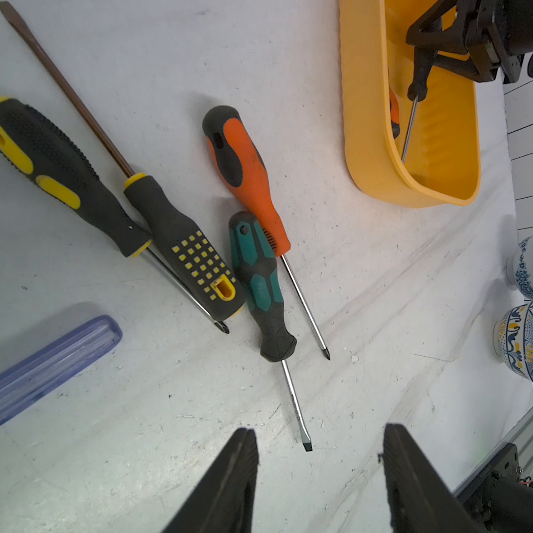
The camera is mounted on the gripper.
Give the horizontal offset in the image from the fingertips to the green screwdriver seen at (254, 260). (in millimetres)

35 to the left

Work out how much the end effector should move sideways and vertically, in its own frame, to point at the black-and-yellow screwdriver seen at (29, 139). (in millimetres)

125 to the left and 75 up

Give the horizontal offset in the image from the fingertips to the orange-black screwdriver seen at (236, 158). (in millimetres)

46 to the left

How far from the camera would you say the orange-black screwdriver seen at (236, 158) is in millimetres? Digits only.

194

